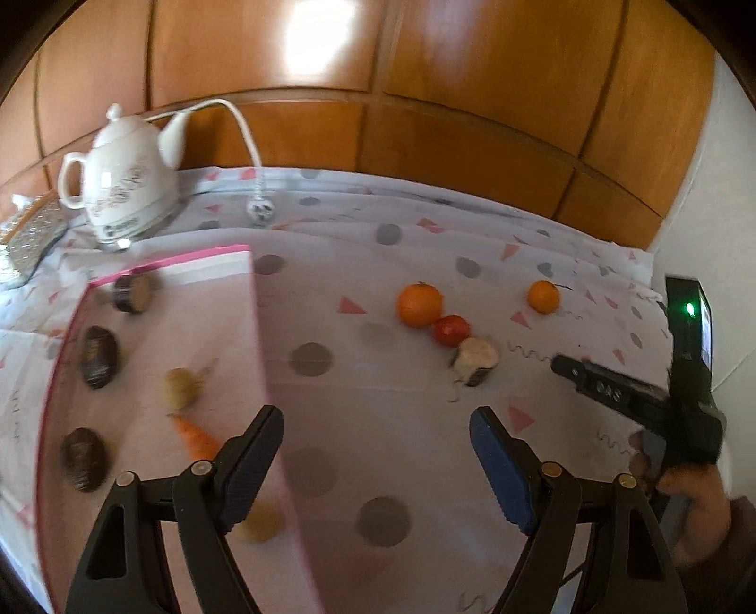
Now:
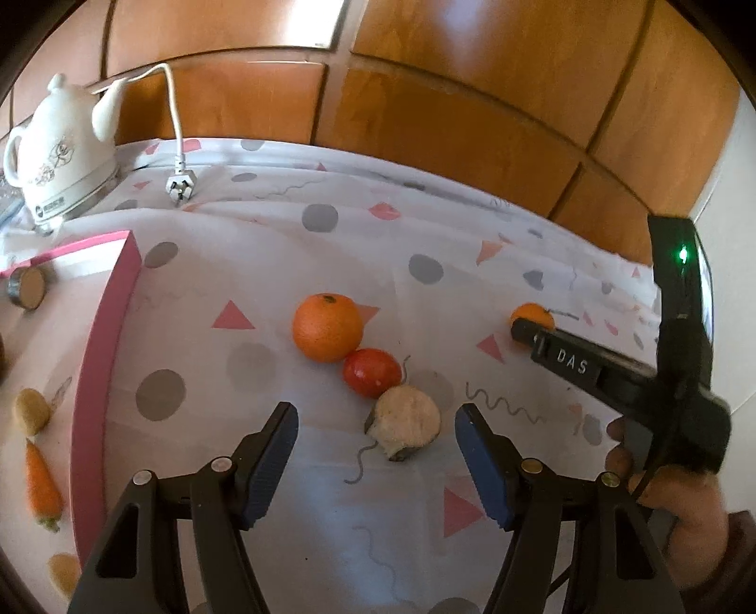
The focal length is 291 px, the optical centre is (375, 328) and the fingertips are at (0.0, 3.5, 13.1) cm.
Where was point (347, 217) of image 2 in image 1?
[408, 232]
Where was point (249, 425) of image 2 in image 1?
[386, 372]
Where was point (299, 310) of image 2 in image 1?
[402, 295]
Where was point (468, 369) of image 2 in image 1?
[507, 333]
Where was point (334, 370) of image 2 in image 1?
[428, 332]
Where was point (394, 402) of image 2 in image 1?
[470, 346]
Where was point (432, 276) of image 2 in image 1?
[473, 272]
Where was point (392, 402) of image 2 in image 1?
[469, 346]
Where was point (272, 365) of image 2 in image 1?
[390, 333]
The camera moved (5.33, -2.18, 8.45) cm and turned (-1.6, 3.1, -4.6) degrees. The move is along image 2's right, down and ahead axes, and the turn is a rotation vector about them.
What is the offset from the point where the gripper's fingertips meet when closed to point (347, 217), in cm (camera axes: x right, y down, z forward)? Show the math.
In image 1: (408, 232)
Lens distortion: too large to triangulate
Depth ≈ 23.3 cm
Right of the camera ≈ -2.3 cm
Down from the camera ≈ -9.5 cm
Offset = (right, down, depth) - fingertips = (-2.3, -9.5, 23.3) - (0.0, 3.5, 13.1) = (-2.3, -13.0, 10.2) cm
Between the fingers? no
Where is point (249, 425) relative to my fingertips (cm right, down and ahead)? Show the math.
In image 1: (386, 372)
Lens distortion: too large to triangulate
Depth ≈ 12.5 cm
Right of the camera ≈ -6.1 cm
Down from the camera ≈ 4.7 cm
Offset = (right, down, depth) - fingertips = (-6.1, 4.7, 12.5) - (0.0, 3.5, 13.1) = (-6.1, 1.2, -0.6) cm
Between the fingers? no
